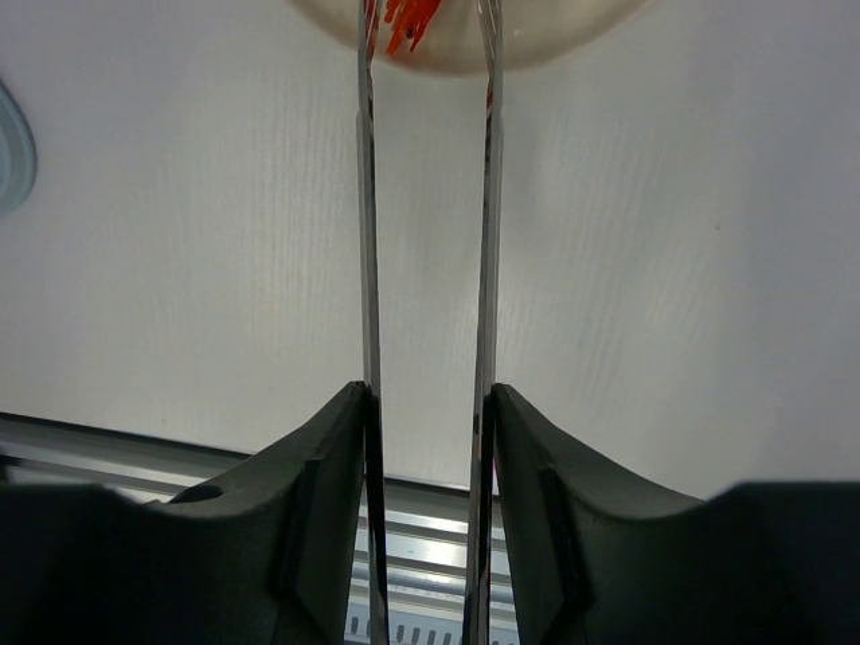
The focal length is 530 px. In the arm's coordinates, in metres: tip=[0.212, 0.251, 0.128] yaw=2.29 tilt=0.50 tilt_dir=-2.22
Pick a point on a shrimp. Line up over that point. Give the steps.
Shrimp: at (413, 26)
Going straight down, the gripper lands at: (458, 276)
Offset right in the image ≈ -0.018 m
Offset up in the image ≈ 0.107 m
Image right, in the arm's axes = (cos(yaw), sin(yaw)) = (cos(2.29), sin(2.29)) = (-0.659, 0.752)
Image up, in the arm's axes = (-sin(yaw), cos(yaw)) = (-0.752, -0.659)
Move = offset right · image right + offset up · image up = -0.018 · (-0.659, 0.752) + 0.107 · (-0.752, -0.659) = (-0.069, -0.084) m
Goal = tip + move = (0.212, 0.251) + (-0.069, -0.084) = (0.143, 0.167) m
Distance to move = √((-0.069)² + (-0.084)²) = 0.109 m
Lined up already (within 0.02 m)? 0.109 ≥ 0.02, so no
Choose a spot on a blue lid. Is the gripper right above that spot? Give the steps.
Blue lid: at (10, 195)
Going straight down, the gripper lands at: (458, 276)
Offset right in the image ≈ -0.220 m
Offset up in the image ≈ 0.040 m
Image right, in the arm's axes = (cos(yaw), sin(yaw)) = (cos(2.29), sin(2.29)) = (-0.659, 0.752)
Image up, in the arm's axes = (-sin(yaw), cos(yaw)) = (-0.752, -0.659)
Move = offset right · image right + offset up · image up = -0.220 · (-0.659, 0.752) + 0.040 · (-0.752, -0.659) = (0.115, -0.192) m
Goal = tip + move = (0.212, 0.251) + (0.115, -0.192) = (0.327, 0.059) m
Distance to move = √(0.115² + (-0.192)²) = 0.224 m
Lined up (within 0.02 m)? 0.224 ≥ 0.02, so no
